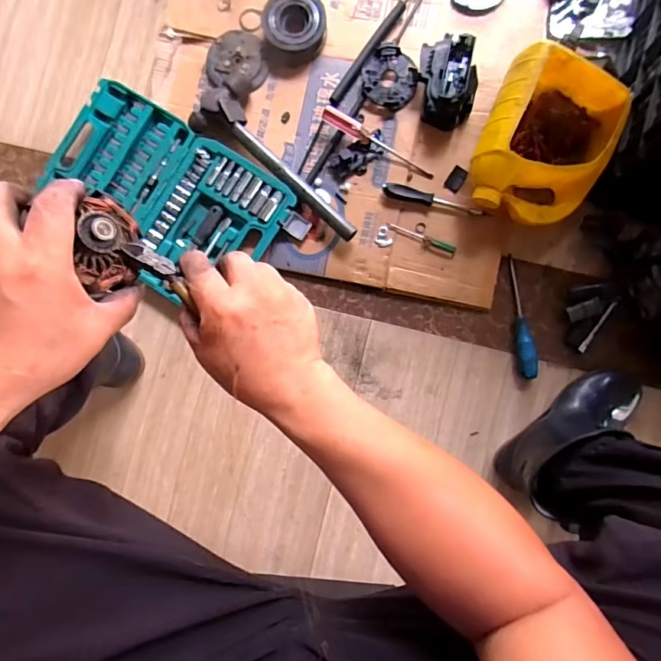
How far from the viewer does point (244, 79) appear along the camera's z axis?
704 millimetres

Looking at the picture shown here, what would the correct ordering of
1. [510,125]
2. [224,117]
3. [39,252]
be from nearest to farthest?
[39,252], [510,125], [224,117]

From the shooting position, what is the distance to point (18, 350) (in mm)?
245

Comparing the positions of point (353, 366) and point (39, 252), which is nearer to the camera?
point (39, 252)

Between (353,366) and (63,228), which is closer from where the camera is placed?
(63,228)

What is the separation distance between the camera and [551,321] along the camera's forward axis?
69.1cm

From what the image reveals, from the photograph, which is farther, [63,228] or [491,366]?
[491,366]

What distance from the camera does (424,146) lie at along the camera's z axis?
70.6 centimetres

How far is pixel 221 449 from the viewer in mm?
724

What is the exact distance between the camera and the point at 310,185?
0.72m

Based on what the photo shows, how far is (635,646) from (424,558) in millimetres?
162

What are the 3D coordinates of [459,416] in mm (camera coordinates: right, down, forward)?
(206, 137, 702)

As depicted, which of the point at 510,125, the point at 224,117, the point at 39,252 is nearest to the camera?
the point at 39,252

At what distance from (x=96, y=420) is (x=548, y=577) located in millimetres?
689

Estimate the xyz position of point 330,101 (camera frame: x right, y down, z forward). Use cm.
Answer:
(-0.1, -37.8, 72.4)

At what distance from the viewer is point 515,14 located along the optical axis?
2.333 feet

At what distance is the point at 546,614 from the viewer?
0.27 m

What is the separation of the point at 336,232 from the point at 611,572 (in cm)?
53.1

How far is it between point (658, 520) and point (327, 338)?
1.554ft

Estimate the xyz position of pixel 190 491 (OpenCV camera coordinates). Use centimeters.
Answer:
(-22.8, 26.3, 71.8)

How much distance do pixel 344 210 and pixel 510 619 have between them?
58.0 cm

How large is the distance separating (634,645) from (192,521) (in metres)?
0.60

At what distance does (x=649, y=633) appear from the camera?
301 mm
